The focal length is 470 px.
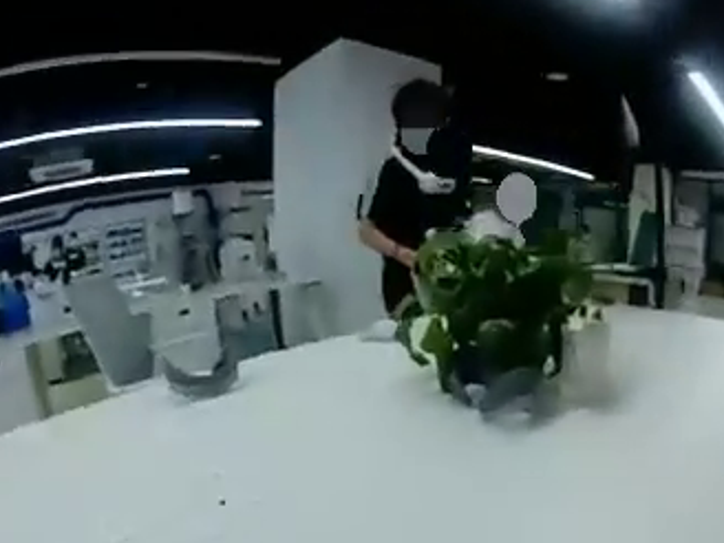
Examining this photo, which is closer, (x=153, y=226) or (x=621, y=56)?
(x=621, y=56)

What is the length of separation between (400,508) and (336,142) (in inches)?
104.80

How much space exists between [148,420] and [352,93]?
2491 millimetres

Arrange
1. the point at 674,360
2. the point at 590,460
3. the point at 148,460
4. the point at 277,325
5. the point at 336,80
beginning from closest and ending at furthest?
the point at 590,460 < the point at 148,460 < the point at 674,360 < the point at 336,80 < the point at 277,325

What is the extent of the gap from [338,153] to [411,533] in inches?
105.88

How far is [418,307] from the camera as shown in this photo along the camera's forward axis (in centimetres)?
82.8

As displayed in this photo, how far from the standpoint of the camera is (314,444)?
62.9cm

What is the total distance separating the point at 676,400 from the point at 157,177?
15.478 feet

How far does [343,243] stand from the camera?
2.961m

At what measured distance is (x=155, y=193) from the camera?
4373 mm

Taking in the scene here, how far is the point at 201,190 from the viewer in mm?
4574

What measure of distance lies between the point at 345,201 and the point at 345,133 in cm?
42.9

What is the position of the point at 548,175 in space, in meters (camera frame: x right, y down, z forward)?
(1.517, -0.861, 3.673)

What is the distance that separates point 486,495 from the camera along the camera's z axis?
454 millimetres

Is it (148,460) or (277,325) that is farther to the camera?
(277,325)

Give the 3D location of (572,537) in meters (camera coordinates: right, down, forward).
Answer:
(0.195, 0.249, 0.355)

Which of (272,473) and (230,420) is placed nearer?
(272,473)

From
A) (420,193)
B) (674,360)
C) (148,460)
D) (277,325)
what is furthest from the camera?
(277,325)

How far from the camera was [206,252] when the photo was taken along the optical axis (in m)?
3.191

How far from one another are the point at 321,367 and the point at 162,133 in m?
4.186

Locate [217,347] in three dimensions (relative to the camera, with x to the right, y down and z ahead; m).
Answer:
(-0.840, 0.399, 2.576)

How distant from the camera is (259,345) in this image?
332.3cm

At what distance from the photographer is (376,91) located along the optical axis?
2.891m
